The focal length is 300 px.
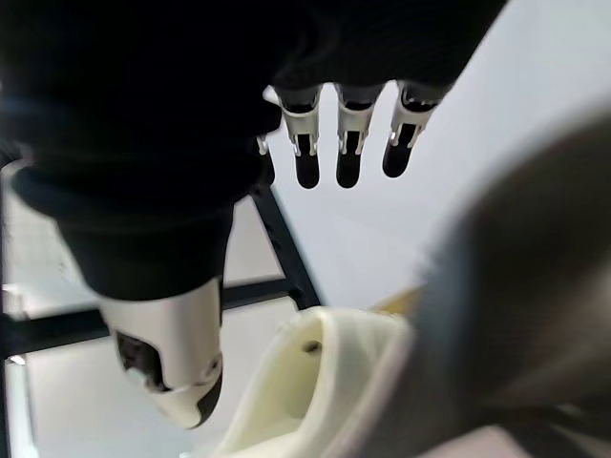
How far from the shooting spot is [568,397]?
79mm

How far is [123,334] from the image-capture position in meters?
0.065

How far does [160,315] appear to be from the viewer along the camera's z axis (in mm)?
63

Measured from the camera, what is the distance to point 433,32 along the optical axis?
0.201 feet

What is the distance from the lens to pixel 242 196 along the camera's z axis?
63mm

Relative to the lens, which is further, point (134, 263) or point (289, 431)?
point (289, 431)

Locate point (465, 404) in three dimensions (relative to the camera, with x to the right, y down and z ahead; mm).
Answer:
(42, 39, 73)

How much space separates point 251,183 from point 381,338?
5.7cm

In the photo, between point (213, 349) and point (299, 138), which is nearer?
point (213, 349)

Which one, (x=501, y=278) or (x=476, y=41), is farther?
(x=501, y=278)

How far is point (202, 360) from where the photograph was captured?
72 mm

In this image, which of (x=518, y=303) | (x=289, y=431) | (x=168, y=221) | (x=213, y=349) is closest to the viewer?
(x=168, y=221)

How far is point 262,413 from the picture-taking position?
5.66 inches

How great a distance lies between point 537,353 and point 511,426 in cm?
2.7

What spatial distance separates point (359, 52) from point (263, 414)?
150mm

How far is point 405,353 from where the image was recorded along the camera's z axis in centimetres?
7.9

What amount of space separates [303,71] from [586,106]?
0.791 feet

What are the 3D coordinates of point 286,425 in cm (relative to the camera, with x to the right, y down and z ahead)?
(-0.3, 8.8, 14.5)

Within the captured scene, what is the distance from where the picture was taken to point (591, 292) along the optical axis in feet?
0.344

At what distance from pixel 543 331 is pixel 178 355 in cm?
10.6

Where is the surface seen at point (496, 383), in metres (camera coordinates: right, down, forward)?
(0.053, 0.036, 0.077)

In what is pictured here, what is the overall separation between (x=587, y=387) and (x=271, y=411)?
120 mm

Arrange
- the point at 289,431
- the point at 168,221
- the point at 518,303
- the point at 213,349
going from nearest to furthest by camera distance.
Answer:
the point at 168,221 < the point at 213,349 < the point at 518,303 < the point at 289,431
